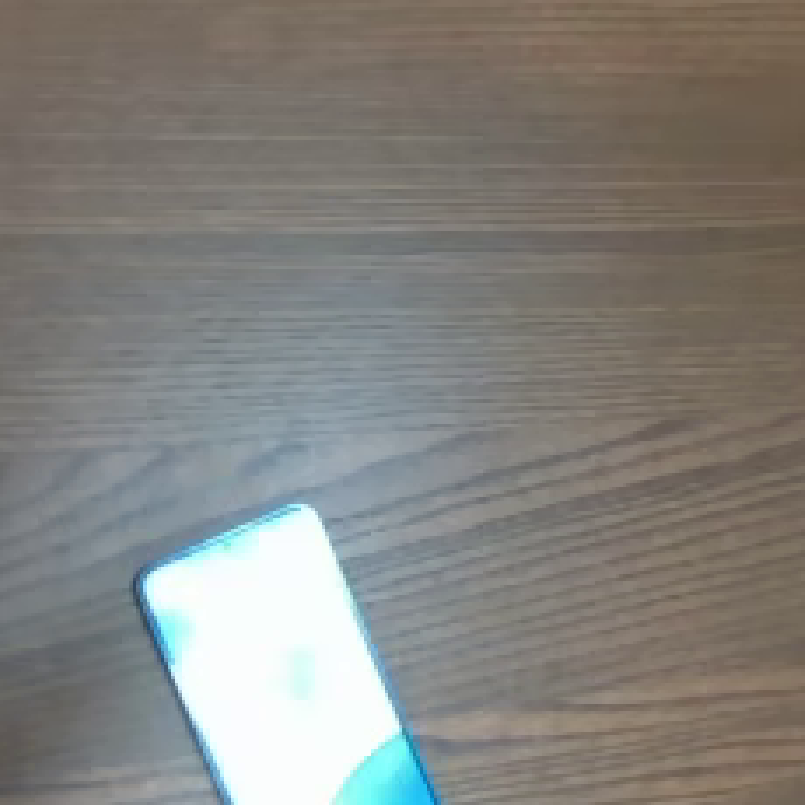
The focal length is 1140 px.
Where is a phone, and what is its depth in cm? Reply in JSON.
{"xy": [246, 600], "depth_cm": 44.9}
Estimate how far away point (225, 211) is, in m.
0.49
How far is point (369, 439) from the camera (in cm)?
49.1
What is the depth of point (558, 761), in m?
0.49
